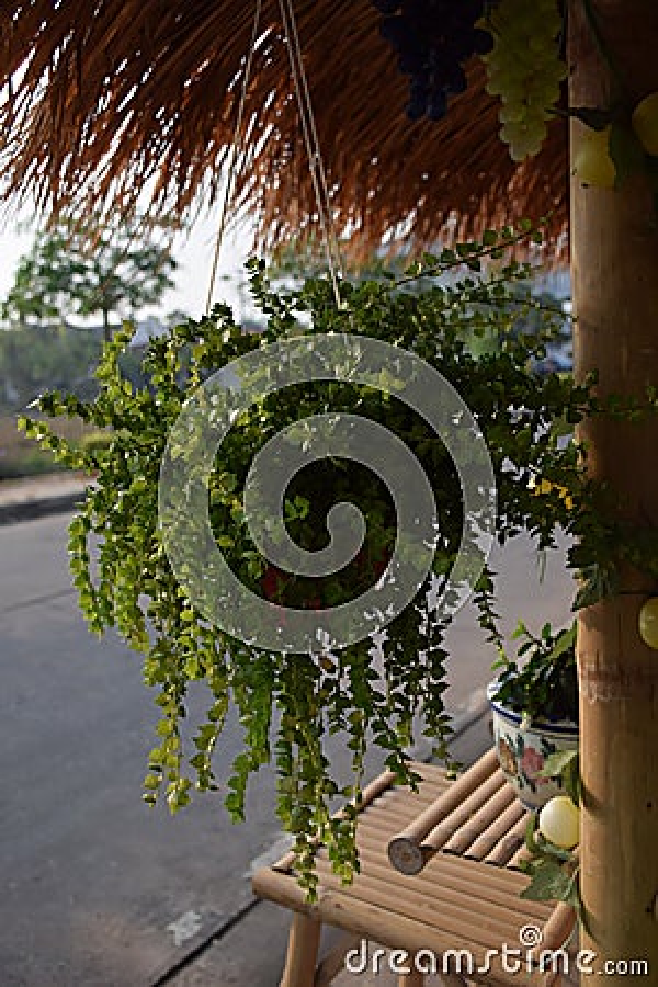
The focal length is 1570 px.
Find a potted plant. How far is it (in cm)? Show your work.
Location: (411, 641)
Edge pixels: (148, 799), (496, 233)
Span in pixels = sqrt((496 - 148)^2 + (799 - 233)^2) = 664 px
Real span ≈ 77.2 cm
Distance from the camera = focal length * real span / span in pixels = 1570 * 77.2 / 664 = 182.5 cm
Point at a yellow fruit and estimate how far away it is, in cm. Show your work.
Location: (593, 159)
Edge pixels: (588, 128), (599, 187)
Span in pixels = sqrt((599 - 588)^2 + (187 - 128)^2) = 60 px
Real span ≈ 7.0 cm
Distance from the camera = focal length * real span / span in pixels = 1570 * 7.0 / 60 = 183.2 cm
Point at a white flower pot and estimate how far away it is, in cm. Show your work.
Location: (529, 751)
Edge pixels: (494, 683), (547, 801)
Span in pixels = sqrt((547 - 494)^2 + (801 - 683)^2) = 129 px
Real span ≈ 18.6 cm
Distance from the camera = focal length * real span / span in pixels = 1570 * 18.6 / 129 = 226.4 cm
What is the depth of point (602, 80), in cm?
185.7
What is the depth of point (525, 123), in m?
1.83
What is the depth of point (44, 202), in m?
2.39
